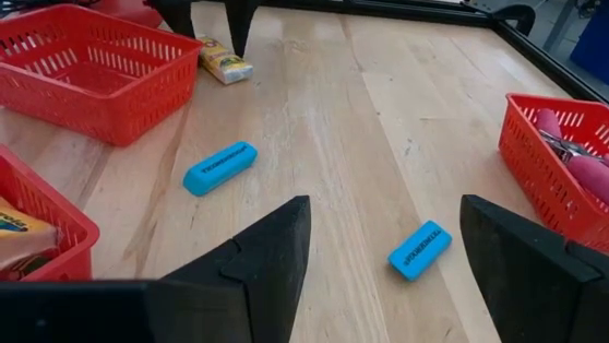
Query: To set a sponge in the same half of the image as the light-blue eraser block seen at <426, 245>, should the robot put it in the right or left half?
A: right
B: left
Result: A
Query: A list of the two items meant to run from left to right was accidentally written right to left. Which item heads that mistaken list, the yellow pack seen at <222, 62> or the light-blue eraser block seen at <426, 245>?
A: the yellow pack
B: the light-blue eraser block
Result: B
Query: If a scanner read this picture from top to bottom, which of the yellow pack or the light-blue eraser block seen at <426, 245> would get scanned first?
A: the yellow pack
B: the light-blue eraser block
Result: A
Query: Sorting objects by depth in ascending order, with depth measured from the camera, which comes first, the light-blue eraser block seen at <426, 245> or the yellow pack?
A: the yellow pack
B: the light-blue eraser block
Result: B
